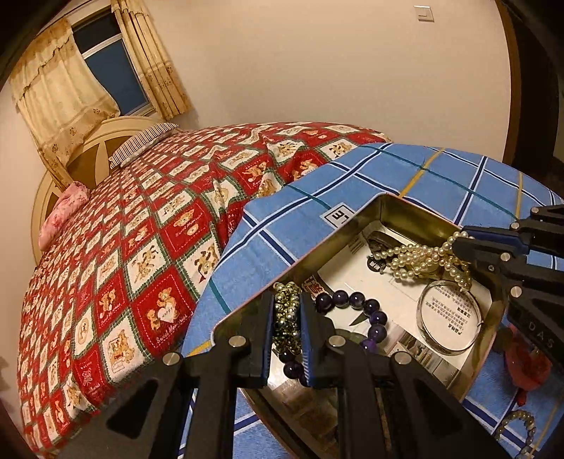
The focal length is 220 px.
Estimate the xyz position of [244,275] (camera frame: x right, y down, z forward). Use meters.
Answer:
(-0.040, 0.033, 0.214)

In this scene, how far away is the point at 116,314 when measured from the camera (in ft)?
0.79

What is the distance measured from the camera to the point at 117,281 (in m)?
0.28

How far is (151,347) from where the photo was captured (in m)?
0.21

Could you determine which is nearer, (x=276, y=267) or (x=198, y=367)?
(x=198, y=367)

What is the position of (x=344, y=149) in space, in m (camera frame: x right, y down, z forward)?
(0.118, -0.184, 0.385)

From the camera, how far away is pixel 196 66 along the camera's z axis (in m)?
1.52

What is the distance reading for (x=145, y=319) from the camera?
0.23 metres

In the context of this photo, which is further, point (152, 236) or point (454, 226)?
point (152, 236)

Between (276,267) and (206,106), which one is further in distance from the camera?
(206,106)

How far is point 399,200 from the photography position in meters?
0.18

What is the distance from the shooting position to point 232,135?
680mm

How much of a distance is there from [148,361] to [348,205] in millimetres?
322

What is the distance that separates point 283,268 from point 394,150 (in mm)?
262

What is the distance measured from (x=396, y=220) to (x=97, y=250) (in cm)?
64.8

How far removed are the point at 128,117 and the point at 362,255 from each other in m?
2.17

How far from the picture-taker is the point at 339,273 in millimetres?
192

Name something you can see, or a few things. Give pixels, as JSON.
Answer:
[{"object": "gold bead chain", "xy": [286, 314]}, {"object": "clear bangle", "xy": [448, 314]}]
